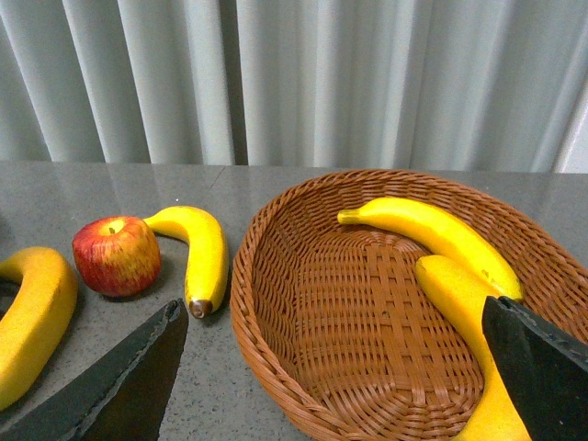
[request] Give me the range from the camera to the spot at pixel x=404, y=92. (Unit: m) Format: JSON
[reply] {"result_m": 0.572}
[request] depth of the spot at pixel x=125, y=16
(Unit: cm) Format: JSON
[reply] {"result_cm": 52.7}
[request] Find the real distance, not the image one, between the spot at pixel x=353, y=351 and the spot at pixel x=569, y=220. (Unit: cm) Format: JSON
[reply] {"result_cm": 37.8}
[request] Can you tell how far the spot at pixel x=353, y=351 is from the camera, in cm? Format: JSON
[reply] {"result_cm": 27.1}
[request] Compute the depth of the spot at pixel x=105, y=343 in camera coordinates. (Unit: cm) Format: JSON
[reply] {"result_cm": 29.2}
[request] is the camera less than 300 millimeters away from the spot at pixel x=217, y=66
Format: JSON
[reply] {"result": false}
